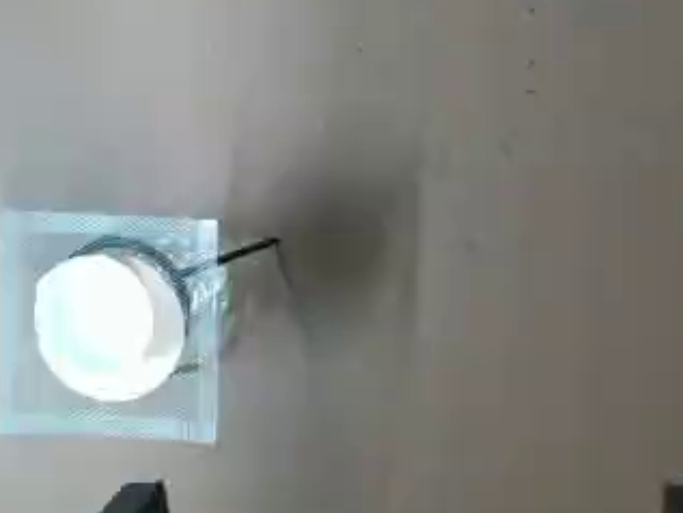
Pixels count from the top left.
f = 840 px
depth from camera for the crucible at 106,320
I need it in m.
The crucible at 106,320 sits about 0.480 m away.
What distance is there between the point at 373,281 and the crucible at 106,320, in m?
Straight line: 0.191 m.
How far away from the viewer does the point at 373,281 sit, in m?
Depth: 0.598 m.
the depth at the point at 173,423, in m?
Somewhere near 0.496 m.
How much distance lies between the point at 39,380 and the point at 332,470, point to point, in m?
Best guess: 0.217 m.
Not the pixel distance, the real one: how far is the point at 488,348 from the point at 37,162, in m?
About 0.346 m apart.
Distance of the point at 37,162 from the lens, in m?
Somewhere near 0.627 m.
